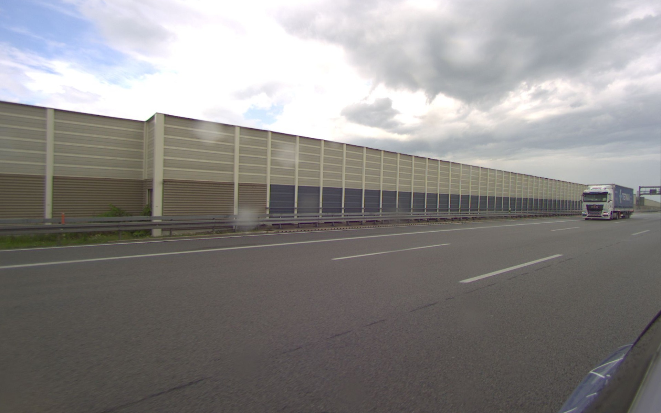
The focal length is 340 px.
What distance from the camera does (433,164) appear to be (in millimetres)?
30864

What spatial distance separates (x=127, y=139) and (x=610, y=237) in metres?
23.7

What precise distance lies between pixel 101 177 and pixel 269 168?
334 inches

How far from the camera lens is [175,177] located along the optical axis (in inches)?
663

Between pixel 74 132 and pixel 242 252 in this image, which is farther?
pixel 74 132

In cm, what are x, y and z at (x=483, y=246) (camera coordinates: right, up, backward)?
(554, -149, -1200)

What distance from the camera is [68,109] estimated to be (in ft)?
53.3

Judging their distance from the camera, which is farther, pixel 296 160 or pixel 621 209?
pixel 621 209

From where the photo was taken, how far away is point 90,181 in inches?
658

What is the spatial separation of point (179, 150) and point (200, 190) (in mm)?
2136

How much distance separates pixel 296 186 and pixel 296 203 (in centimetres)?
101

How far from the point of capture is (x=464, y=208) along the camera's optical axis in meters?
34.6

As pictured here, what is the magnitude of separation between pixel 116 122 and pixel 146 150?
1.90 m

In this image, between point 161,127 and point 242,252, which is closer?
point 242,252

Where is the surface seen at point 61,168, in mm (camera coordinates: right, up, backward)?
(-12510, 1571, -16143)

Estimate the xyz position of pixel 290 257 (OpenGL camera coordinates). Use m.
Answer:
(-1.01, -1.47, -9.58)

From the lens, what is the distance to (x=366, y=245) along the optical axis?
12.1 m

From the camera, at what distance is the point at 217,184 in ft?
59.0

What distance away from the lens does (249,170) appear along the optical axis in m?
19.3

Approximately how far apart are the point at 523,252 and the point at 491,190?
30738 mm

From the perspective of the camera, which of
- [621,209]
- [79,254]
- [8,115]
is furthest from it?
[621,209]

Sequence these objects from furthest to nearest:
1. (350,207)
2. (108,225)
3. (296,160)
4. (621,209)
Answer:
(621,209), (350,207), (296,160), (108,225)

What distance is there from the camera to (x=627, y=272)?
7.46 meters
